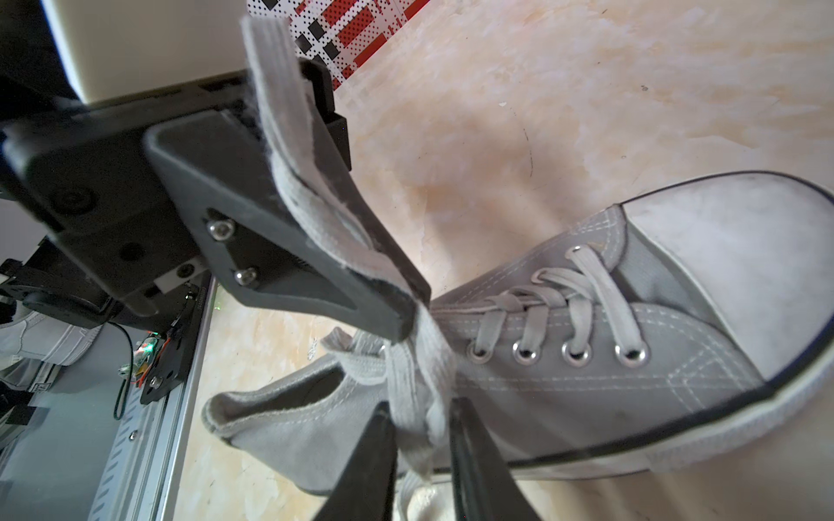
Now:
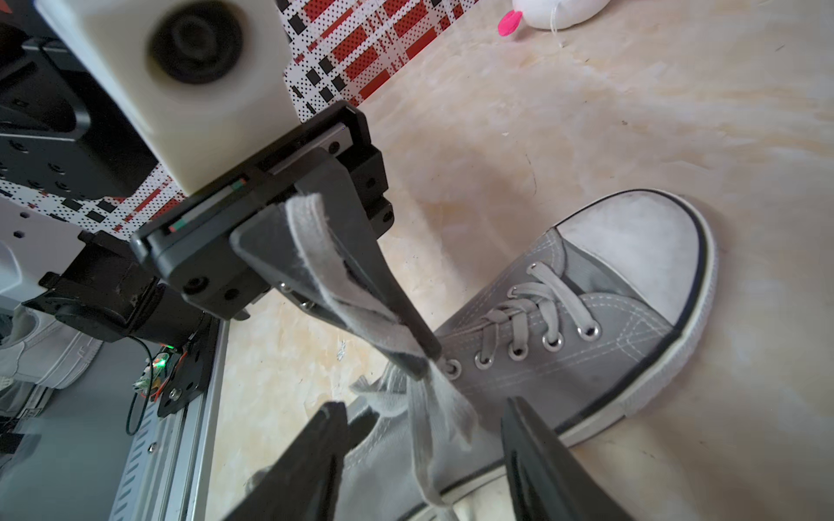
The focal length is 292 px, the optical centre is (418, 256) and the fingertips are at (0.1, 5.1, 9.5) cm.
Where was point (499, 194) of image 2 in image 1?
[490, 176]
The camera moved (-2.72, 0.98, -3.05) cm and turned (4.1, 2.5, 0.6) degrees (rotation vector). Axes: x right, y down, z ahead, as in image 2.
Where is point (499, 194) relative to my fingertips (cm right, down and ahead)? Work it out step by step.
Same point in image 1: (490, 176)
Lens distortion: small
Without the rotation = (490, 176) rotated by (-4.1, -2.5, -0.6) degrees = (475, 198)
Shift in x = 475 - 499 = -24 px
Pixels from centre = 475 - 418 = 57 px
Depth = (focal length * move right - pixels from centre * move ahead) / shift = (292 * (-2.72) - 57 * (-3.05)) / (-24) = (-794.24 - (-173.85)) / (-24) = -620.39 / (-24) = 25.8 cm
Right of the camera ~ 7.1 cm
Down from the camera ~ -5.1 cm
Offset = (right, down, depth) - fingertips = (7.1, -5.1, 25.8) - (0.1, 5.1, 9.5) = (7.0, -10.2, 16.3) cm
Between the fingers? no
